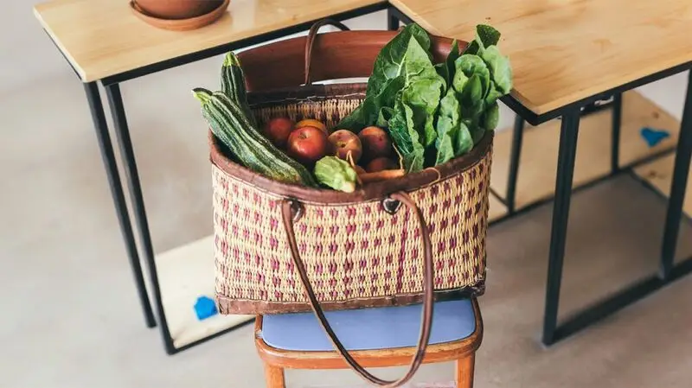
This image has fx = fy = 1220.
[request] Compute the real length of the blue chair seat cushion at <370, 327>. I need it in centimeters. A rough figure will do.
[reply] 35 centimeters
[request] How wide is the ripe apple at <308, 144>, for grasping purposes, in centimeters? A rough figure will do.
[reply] 7 centimeters
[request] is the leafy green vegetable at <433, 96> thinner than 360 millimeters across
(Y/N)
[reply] Y
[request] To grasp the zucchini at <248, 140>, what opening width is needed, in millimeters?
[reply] 52 millimeters
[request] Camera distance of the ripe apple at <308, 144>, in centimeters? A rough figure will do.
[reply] 193 centimeters
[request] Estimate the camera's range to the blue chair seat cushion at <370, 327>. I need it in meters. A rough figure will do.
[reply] 1.98 meters
